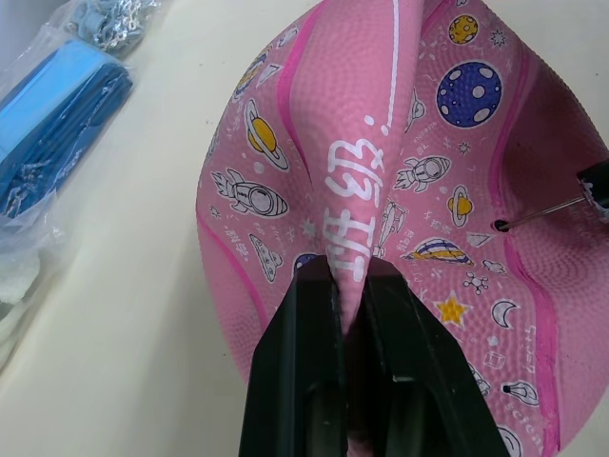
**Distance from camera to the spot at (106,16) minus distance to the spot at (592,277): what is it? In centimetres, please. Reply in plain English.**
In this image, the spot at (106,16) is behind the spot at (592,277) by roughly 28.9 cm.

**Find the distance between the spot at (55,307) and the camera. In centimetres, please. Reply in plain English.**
Relative to the camera, the spot at (55,307) sits at a depth of 30.4 cm.

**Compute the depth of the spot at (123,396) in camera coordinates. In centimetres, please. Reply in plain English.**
Seen from the camera, the spot at (123,396) lies at a depth of 25.2 cm.

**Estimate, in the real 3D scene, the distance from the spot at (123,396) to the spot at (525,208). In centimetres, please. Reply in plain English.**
The distance from the spot at (123,396) to the spot at (525,208) is 26.7 cm.

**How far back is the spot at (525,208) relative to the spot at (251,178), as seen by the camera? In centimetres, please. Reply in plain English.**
The spot at (525,208) sits deeper in the scene than the spot at (251,178), by 2.8 cm.

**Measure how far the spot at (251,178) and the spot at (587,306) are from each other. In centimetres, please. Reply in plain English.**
A string stretched from the spot at (251,178) to the spot at (587,306) would measure 11.1 cm.

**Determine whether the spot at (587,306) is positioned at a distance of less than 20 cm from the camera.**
Yes.

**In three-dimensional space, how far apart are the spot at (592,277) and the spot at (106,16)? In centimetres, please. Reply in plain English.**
In the real scene, the spot at (592,277) and the spot at (106,16) are separated by 49.5 cm, point to point.

